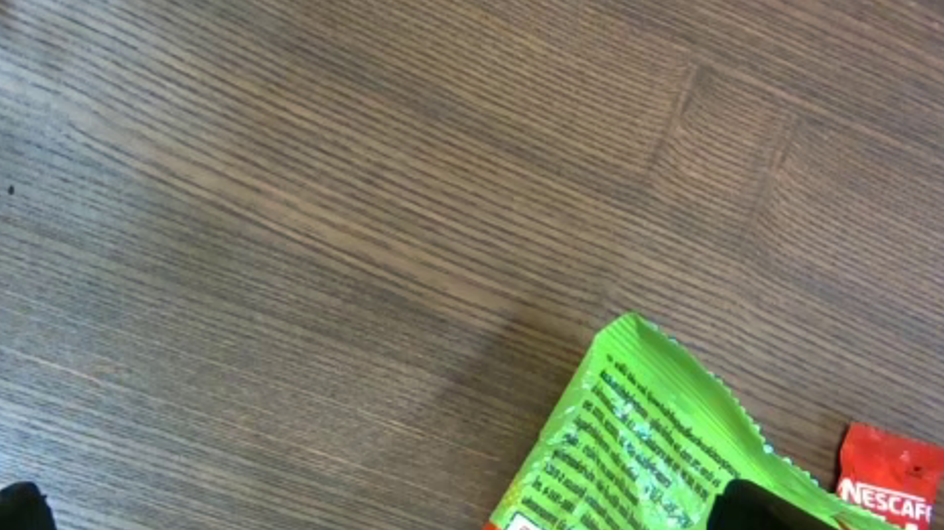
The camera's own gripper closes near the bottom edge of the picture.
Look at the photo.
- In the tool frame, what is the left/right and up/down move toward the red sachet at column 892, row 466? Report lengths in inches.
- 6.3 inches right, then 2.7 inches down
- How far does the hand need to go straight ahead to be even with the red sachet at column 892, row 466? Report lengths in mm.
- 89 millimetres
